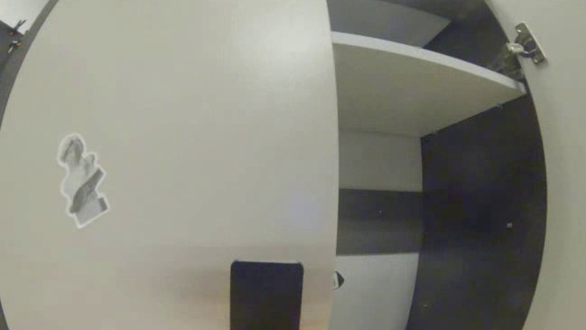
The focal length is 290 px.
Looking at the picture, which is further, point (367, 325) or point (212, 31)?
point (367, 325)

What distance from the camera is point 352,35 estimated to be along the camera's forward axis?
90 millimetres

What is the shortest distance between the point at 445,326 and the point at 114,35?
0.23m

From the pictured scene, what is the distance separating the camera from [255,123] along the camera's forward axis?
6.5cm

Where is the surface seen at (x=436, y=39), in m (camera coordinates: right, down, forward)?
(0.101, -0.101, 0.165)

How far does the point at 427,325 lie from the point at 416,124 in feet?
0.50

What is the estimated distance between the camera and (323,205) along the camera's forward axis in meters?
0.06

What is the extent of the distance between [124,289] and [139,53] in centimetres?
7.1

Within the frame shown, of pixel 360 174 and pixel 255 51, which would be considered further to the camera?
pixel 360 174

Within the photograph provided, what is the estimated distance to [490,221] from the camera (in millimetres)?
124

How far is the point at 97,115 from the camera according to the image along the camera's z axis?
0.202ft

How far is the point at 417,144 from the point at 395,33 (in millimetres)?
91

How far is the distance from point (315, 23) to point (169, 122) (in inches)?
1.99

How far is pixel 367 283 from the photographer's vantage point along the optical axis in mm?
175

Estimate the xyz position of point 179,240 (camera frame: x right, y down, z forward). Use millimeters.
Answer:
(-25, 19, 58)

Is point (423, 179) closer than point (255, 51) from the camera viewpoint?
No

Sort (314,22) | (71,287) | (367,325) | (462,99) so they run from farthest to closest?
(367,325)
(462,99)
(314,22)
(71,287)

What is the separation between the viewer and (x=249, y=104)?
6.6 cm

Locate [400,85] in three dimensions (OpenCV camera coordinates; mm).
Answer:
(48, -41, 119)

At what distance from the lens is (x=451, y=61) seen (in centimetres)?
9.5

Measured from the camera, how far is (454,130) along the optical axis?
0.16 m

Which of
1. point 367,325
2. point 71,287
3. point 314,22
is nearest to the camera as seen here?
point 71,287
